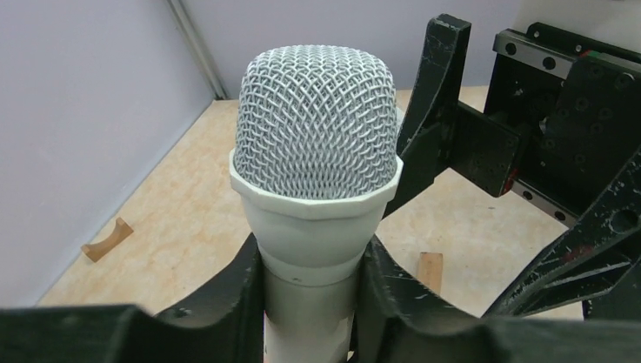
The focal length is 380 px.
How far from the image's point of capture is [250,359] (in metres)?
0.096

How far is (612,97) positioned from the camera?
0.151 m

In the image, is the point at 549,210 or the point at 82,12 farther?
the point at 82,12

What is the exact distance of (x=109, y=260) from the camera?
0.586 m

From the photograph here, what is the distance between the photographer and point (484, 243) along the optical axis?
1.425 ft

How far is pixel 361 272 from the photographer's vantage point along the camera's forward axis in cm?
11.5

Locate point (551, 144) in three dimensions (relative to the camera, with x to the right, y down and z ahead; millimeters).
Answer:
(112, -18, 182)

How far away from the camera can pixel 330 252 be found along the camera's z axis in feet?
0.325

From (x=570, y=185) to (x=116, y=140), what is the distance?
2.405ft

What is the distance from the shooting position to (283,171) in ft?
0.290

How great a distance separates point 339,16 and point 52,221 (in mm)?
622

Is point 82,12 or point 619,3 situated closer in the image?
point 619,3

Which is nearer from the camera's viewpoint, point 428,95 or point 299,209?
point 299,209

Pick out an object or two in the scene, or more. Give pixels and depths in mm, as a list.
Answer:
- white microphone [317, 157]: 87 mm

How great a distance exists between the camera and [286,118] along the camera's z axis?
8.6 cm

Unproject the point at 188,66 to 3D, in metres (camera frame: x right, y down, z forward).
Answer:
(-0.305, -0.264, 0.865)

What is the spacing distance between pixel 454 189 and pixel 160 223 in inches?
18.31

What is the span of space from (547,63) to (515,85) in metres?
0.026
